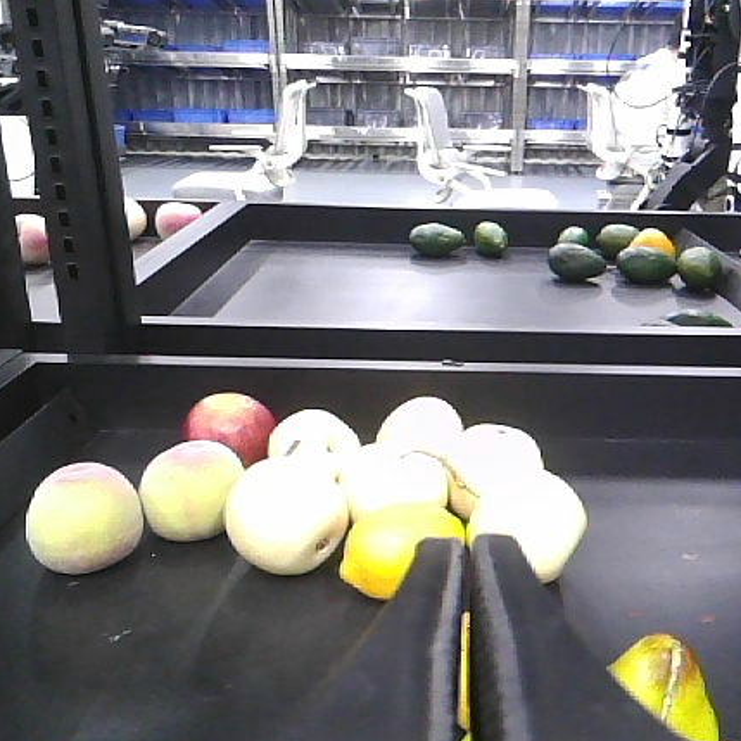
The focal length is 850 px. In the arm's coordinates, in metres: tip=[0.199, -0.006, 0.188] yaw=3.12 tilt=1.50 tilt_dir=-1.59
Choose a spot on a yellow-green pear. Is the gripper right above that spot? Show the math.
Yellow-green pear: pixel (665, 679)
Where the gripper would land: below the image
Offset right in the image ≈ 0.111 m
Offset up in the image ≈ 0.211 m
Image right, in the arm's axes = (cos(yaw), sin(yaw)) = (cos(3.12), sin(3.12)) = (-1.000, 0.022)
Image up, in the arm's axes = (-sin(yaw), cos(yaw)) = (-0.022, -1.000)
Move = offset right × image right + offset up × image up = 0.111 × (-1.000, 0.022) + 0.211 × (-0.022, -1.000) = (-0.116, -0.209) m
Target = tip + move = (0.199, -0.006) + (-0.116, -0.209) = (0.083, -0.215) m
Length of the move = √((-0.116)² + (-0.209)²) = 0.239 m
Lined up (within 0.02 m)? 0.239 ≥ 0.02, so no
